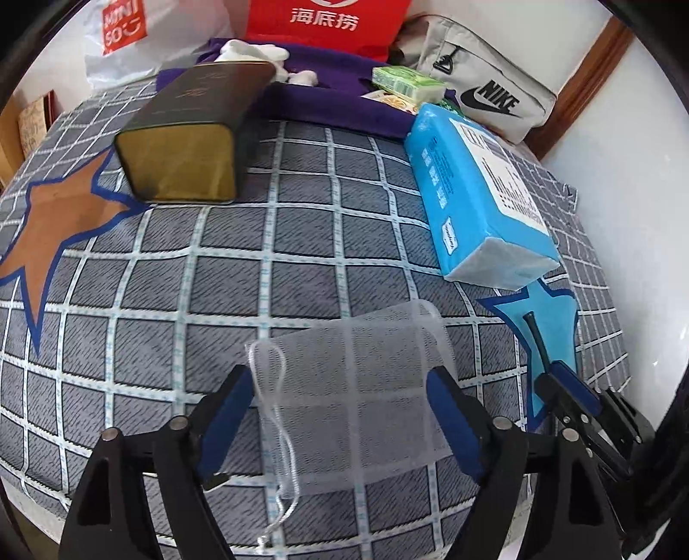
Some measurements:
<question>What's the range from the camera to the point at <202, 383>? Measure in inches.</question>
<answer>Roughly 4.2 in.</answer>
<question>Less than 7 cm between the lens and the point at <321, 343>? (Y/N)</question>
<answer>N.</answer>
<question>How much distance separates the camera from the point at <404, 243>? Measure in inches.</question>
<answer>Roughly 6.8 in.</answer>
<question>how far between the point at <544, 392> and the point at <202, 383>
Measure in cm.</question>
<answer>Roughly 20.8 cm.</answer>
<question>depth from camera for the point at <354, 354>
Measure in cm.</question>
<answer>Roughly 13.3 cm.</answer>
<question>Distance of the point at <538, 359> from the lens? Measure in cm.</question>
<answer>Roughly 16.7 cm.</answer>
